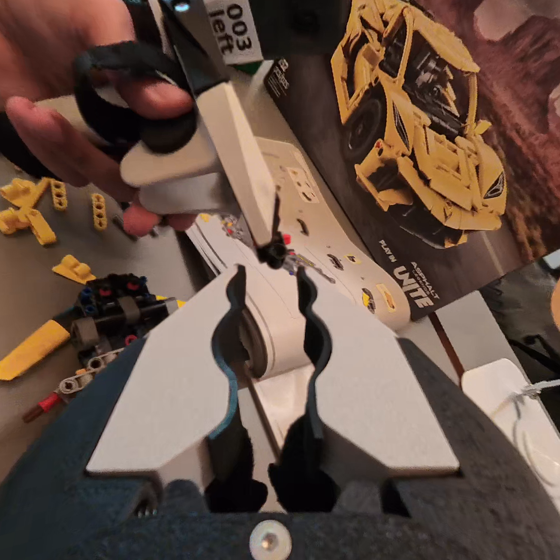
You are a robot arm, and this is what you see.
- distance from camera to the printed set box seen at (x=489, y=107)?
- I'd say 32.4cm.
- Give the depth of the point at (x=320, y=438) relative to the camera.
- 6.7cm from the camera.
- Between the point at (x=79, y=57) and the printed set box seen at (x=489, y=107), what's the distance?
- I'd say 32.9cm.
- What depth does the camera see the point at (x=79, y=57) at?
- Maybe 14.1cm.
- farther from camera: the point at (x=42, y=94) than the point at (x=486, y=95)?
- No
